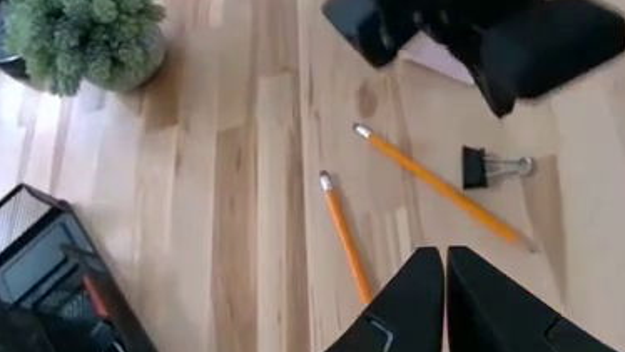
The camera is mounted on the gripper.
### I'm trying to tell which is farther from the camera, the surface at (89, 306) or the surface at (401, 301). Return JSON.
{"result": "surface at (89, 306)"}

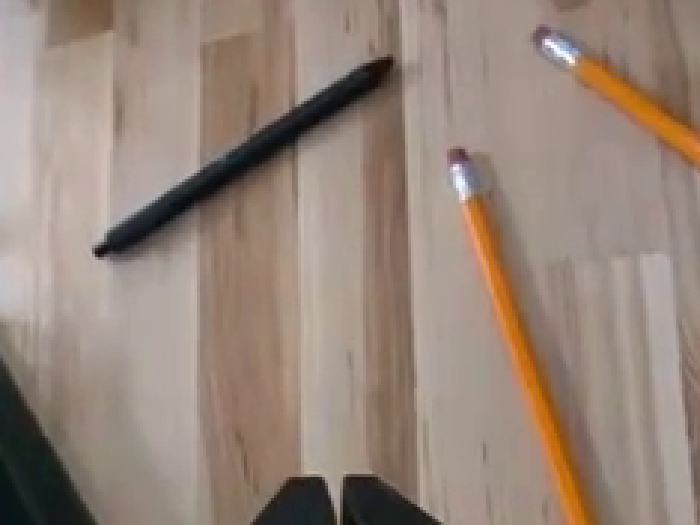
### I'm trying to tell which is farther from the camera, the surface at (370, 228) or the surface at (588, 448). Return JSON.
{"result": "surface at (370, 228)"}

